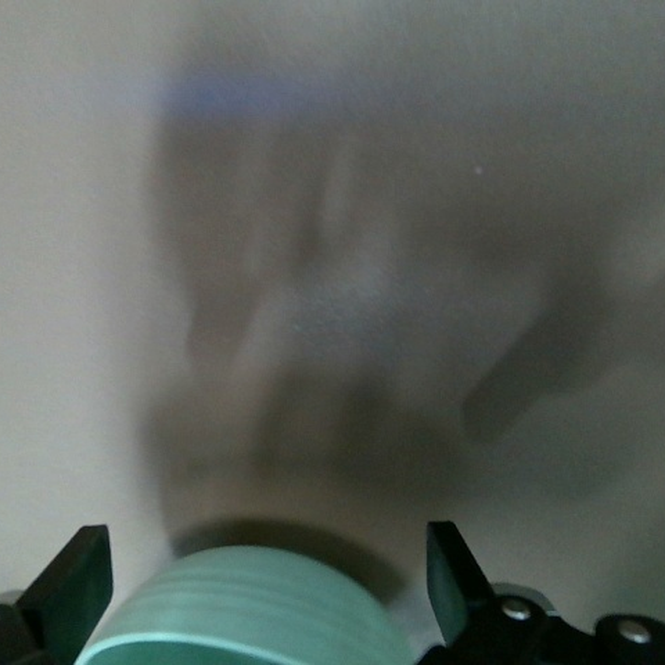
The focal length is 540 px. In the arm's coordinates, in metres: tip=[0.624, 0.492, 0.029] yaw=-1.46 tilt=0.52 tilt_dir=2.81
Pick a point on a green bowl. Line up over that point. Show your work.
Green bowl: at (227, 606)
Going straight down, the gripper lands at: (295, 460)
Error right in the image ≈ -0.012 m
Error up in the image ≈ -0.023 m
Image right, in the arm's axes = (cos(yaw), sin(yaw)) = (cos(-1.46), sin(-1.46)) = (0.111, -0.994)
Image up, in the arm's axes = (-sin(yaw), cos(yaw)) = (0.994, 0.111)
Move = error right × image right + error up × image up = -0.012 × (0.111, -0.994) + (-0.023) × (0.994, 0.111) = (-0.024, 0.009) m
Target = tip + move = (0.624, 0.492) + (-0.024, 0.009) = (0.600, 0.501) m
Distance to move = √((-0.024)² + 0.009²) = 0.026 m
Lined up before the move (within 0.02 m)? 0.026 ≥ 0.02, so no
